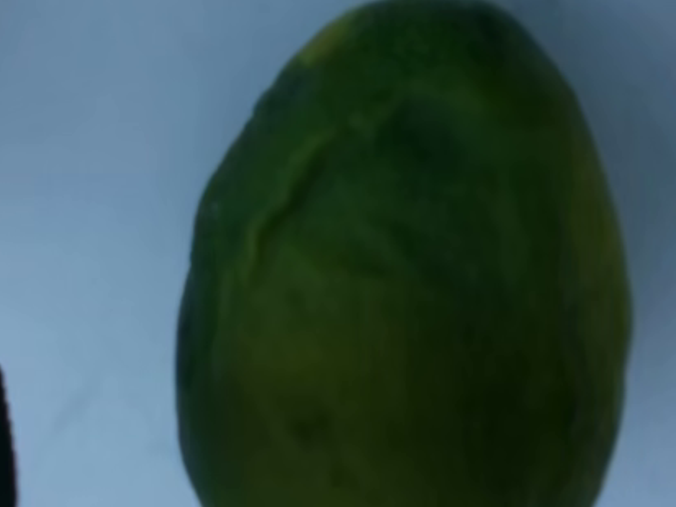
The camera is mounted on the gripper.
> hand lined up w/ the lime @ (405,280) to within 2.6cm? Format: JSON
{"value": true}
